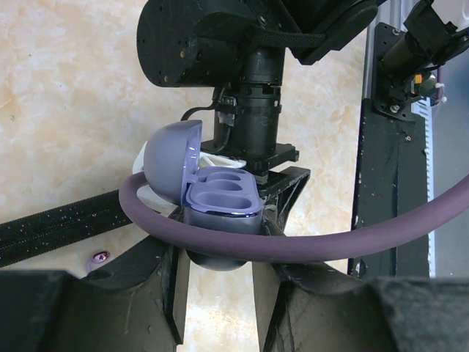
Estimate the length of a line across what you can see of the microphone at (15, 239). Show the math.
Real size ≈ 3.6 cm
Endpoints: (11, 222), (21, 260)
Size in the image = √((21 − 11)² + (260 − 222)²) = 39 px
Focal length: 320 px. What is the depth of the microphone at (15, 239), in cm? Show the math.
Depth = focal length × real size ÷ size in the image = 320 × 3.6 ÷ 39 = 29.5 cm
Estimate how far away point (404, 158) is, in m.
0.48
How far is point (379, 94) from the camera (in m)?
0.51
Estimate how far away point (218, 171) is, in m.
0.11
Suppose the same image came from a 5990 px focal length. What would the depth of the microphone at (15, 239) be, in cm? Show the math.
Depth = focal length × real size ÷ size in the image = 5990 × 3.6 ÷ 39 = 552.9 cm
